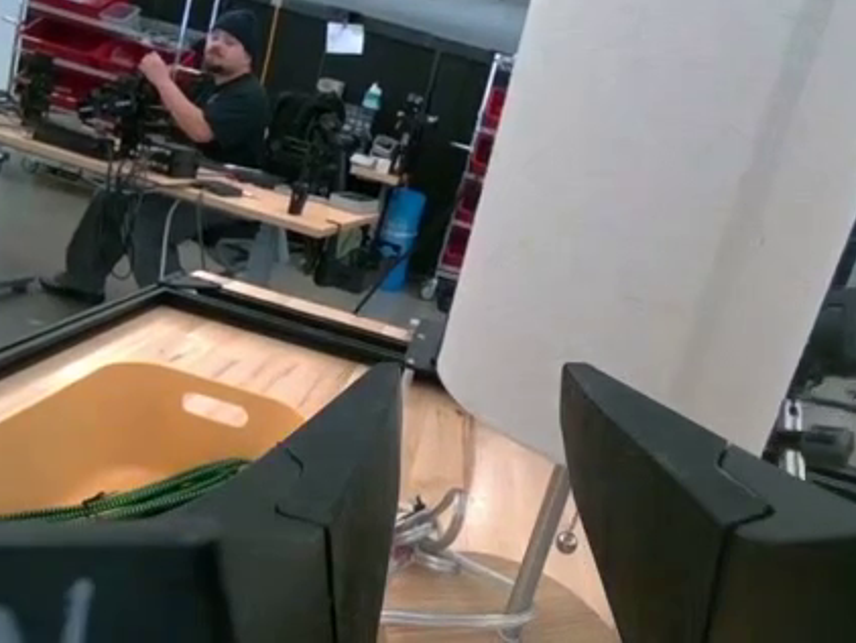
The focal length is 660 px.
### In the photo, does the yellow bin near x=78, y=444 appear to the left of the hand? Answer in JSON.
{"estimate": true}

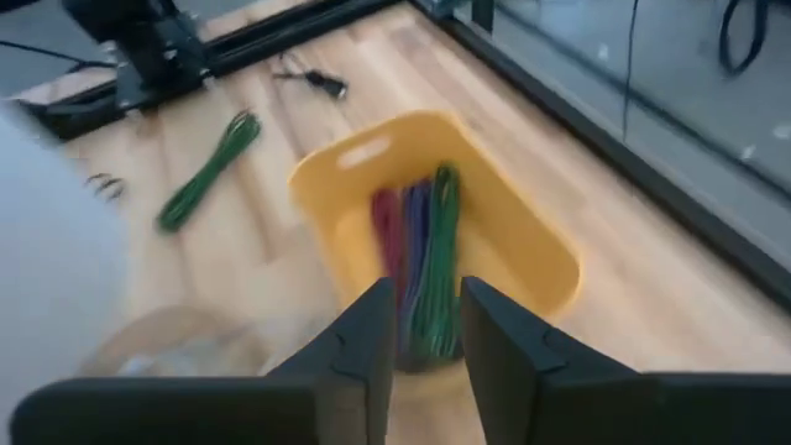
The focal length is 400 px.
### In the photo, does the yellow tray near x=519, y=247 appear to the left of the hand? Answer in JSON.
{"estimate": false}

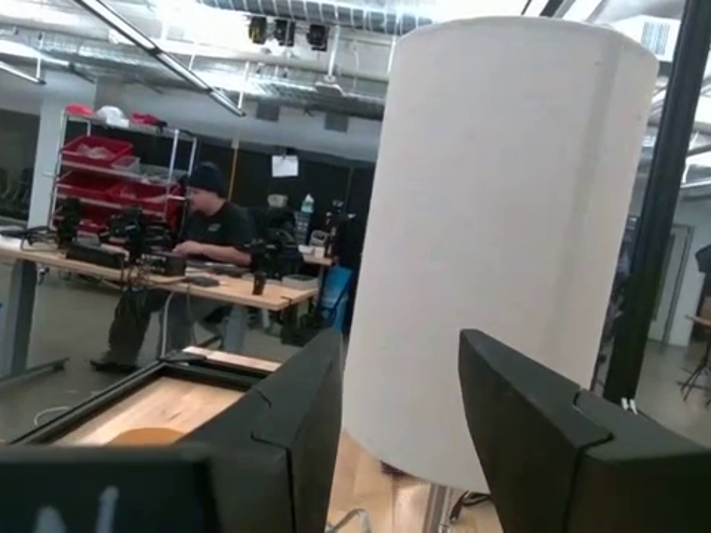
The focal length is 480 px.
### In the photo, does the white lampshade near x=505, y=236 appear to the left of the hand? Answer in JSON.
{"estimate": false}

